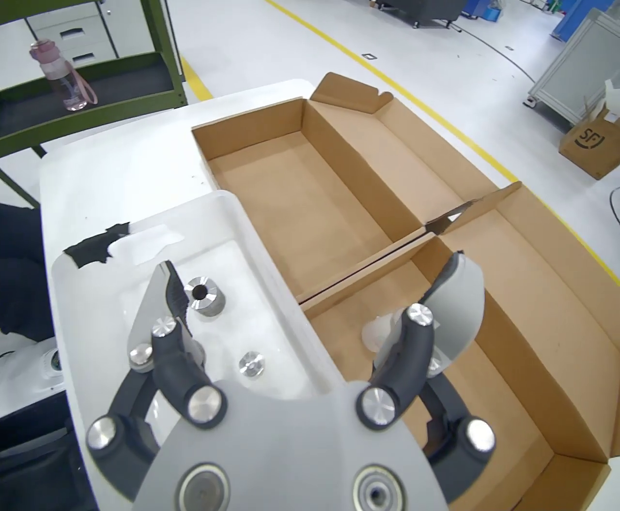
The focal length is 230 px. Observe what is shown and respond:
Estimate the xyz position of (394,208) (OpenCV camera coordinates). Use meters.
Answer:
(0.134, -0.052, 0.330)

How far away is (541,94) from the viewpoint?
5.250 ft

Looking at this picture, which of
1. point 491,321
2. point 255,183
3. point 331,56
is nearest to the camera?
point 491,321

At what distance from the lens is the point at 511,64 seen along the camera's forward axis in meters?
2.131

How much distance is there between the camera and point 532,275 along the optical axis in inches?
12.12

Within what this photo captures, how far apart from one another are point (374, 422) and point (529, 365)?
1.069ft

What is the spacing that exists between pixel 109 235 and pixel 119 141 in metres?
0.312

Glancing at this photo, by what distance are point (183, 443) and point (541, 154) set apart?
2293 mm

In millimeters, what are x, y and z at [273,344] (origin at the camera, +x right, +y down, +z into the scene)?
(-34, 125, 286)

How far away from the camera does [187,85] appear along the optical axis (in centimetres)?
151.1

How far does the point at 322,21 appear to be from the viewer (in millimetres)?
2189

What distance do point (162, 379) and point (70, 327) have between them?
22.0cm

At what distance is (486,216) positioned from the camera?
0.358 meters

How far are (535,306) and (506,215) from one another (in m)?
0.175

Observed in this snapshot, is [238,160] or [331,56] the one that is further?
[331,56]

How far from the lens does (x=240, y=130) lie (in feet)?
1.311

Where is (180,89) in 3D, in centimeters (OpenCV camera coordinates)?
(-40.5, -52.1, 75.6)

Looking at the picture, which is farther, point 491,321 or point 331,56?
point 331,56

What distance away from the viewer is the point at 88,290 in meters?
0.253

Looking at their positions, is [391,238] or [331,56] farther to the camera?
[331,56]

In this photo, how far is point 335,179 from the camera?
409mm

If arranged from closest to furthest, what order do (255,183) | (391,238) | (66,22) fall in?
(391,238), (255,183), (66,22)

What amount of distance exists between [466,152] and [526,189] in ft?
4.214
